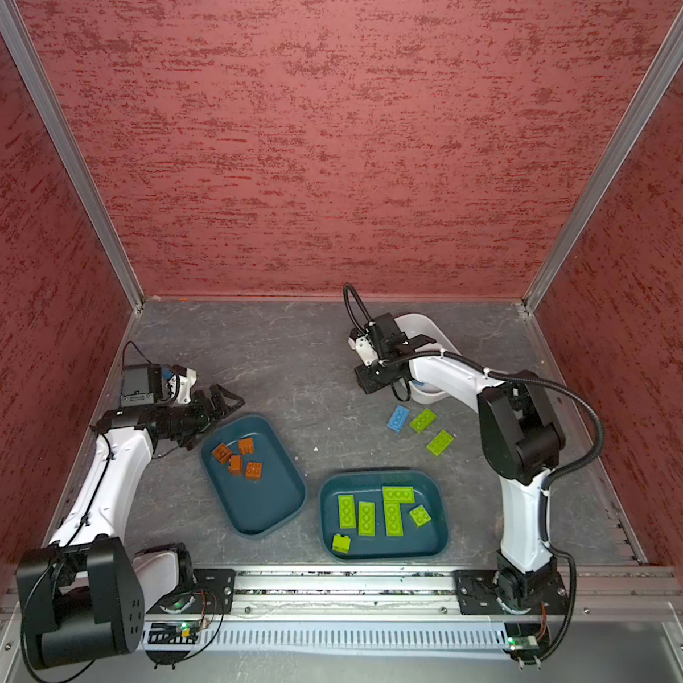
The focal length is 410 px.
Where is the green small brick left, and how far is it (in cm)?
(340, 543), 78.8 cm
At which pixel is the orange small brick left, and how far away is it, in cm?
(223, 454), 90.4 cm
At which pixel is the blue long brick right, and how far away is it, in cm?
(400, 414), 100.2 cm
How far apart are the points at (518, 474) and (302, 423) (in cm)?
53.0
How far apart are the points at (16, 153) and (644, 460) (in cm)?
138.1
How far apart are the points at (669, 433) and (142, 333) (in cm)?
124.2
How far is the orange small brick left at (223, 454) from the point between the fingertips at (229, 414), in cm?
12.4
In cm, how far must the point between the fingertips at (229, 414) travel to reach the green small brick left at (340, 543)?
33.0
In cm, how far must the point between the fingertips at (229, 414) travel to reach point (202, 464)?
12.4
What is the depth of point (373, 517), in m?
0.832
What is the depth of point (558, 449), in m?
0.565
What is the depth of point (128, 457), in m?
0.527
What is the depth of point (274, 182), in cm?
98.4
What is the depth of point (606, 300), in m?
0.971
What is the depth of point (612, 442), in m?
0.944
